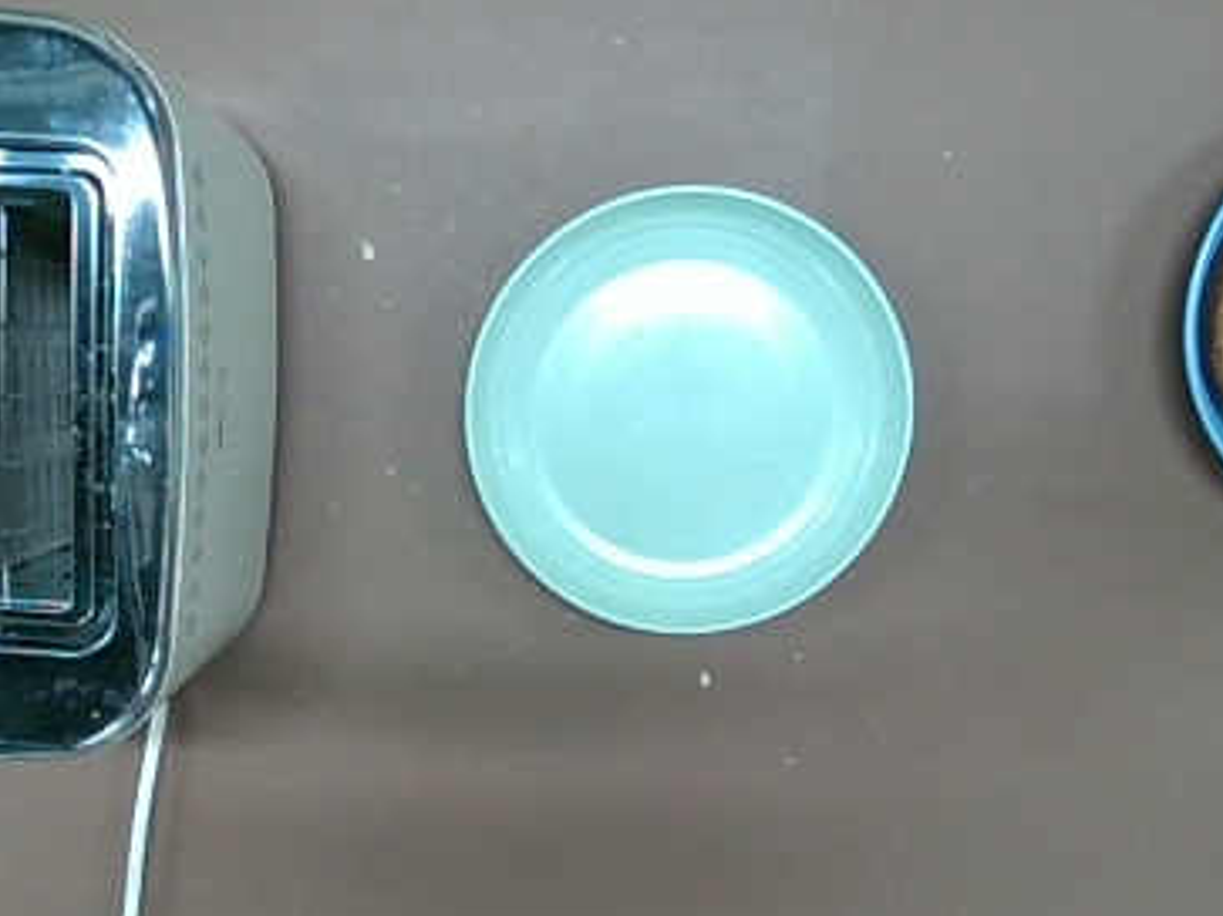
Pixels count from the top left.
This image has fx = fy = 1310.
### I want to know how far the mint-green plate at pixel column 688, row 378 is from the camera.
approximately 0.595 metres

### Hey, how wide's the mint-green plate at pixel column 688, row 378?
approximately 0.198 metres

### Camera-to-toaster at pixel column 82, row 210 range?
approximately 0.418 metres

### Calculate the distance from the mint-green plate at pixel column 688, row 378 to the toaster at pixel column 82, row 210.
approximately 0.285 metres

